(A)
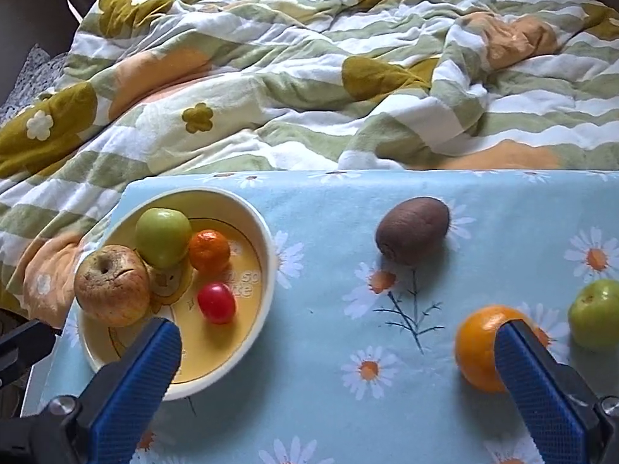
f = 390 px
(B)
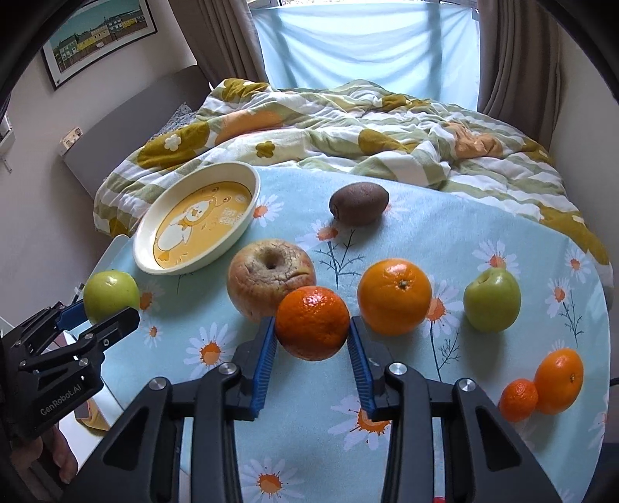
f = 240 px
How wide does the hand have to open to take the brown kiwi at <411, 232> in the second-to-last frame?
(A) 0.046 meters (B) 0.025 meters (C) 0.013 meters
(A)
